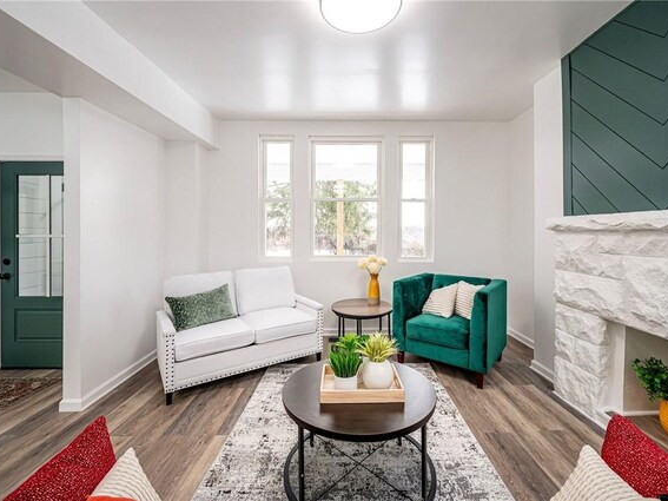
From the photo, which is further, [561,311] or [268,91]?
[268,91]

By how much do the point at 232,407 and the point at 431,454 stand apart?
148 centimetres

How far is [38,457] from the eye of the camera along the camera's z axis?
2.06 metres

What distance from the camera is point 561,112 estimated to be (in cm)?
273

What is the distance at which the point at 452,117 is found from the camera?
398cm

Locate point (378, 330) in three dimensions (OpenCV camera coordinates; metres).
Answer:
(0.55, 0.98, 4.08)

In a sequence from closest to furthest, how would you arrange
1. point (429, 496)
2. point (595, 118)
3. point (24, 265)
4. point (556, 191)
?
point (429, 496), point (595, 118), point (556, 191), point (24, 265)

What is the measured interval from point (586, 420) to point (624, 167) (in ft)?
5.68

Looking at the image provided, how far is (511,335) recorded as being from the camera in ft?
13.4

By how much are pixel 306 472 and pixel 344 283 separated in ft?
8.24

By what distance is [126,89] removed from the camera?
247cm

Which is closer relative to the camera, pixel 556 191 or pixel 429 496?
pixel 429 496

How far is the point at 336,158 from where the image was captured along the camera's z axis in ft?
14.1

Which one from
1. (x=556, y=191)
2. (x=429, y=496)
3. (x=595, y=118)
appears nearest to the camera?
(x=429, y=496)

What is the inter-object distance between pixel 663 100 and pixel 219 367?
3.54m

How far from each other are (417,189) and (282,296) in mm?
2182

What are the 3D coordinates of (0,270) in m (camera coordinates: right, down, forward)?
(-3.15, 0.19, 3.27)

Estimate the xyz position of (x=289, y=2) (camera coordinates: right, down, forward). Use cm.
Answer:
(-27, -148, 202)

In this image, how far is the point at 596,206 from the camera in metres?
2.36

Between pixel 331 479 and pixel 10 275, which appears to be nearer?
pixel 331 479

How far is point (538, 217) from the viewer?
9.79 ft

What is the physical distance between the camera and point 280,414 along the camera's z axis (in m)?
2.46

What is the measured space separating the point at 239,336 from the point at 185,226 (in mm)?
1672
